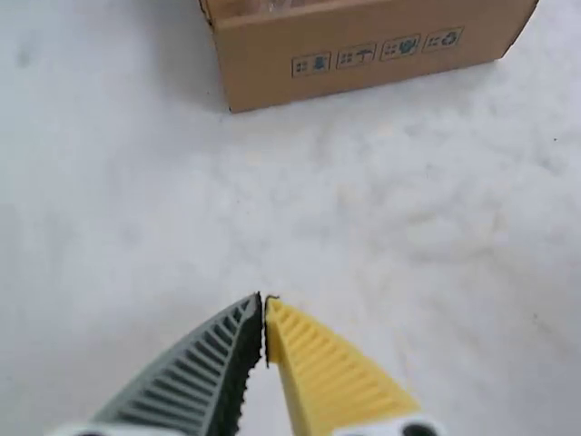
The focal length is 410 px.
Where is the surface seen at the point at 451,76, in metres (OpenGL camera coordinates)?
(0.090, 0.080, -0.232)

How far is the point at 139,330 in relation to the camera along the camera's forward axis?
0.181m

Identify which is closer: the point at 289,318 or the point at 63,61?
the point at 289,318

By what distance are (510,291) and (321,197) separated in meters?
0.094

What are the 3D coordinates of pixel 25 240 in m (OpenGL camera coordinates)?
(-0.133, -0.010, -0.205)

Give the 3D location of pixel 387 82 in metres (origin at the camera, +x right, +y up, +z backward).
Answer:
(0.054, 0.078, -0.232)

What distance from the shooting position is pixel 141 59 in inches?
10.00

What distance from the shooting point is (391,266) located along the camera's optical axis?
0.187 meters

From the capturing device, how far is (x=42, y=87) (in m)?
0.251

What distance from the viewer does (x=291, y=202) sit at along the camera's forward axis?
7.96 inches

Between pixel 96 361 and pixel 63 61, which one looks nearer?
pixel 96 361

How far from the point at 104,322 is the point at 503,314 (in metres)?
0.174

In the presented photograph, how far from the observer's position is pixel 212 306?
0.183 meters

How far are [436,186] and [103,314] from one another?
0.552ft

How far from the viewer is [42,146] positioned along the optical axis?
0.230 meters

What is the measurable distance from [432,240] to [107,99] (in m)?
0.199

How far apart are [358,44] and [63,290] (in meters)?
0.185

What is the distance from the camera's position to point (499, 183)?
203 millimetres

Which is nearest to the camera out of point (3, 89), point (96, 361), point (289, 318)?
point (289, 318)

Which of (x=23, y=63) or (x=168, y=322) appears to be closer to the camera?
(x=168, y=322)

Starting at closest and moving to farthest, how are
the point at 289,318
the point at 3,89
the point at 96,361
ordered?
the point at 289,318, the point at 96,361, the point at 3,89

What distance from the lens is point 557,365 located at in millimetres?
170

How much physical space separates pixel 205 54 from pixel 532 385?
24.2cm
